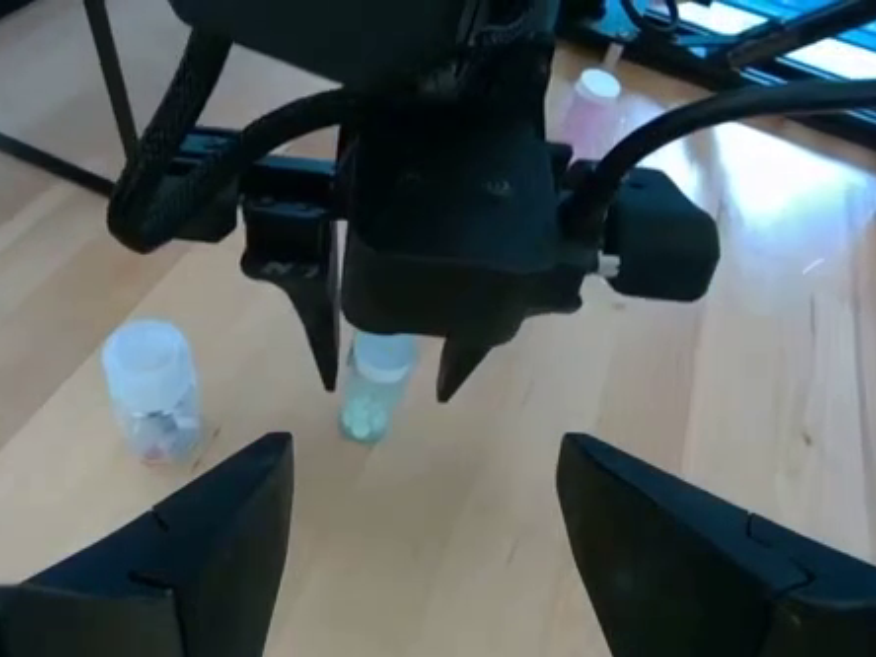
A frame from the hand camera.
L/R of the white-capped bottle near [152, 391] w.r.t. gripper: Left
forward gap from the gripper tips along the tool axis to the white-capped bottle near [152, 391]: 12.2 cm
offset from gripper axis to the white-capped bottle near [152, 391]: Left: 9.0 cm; down: 3.6 cm
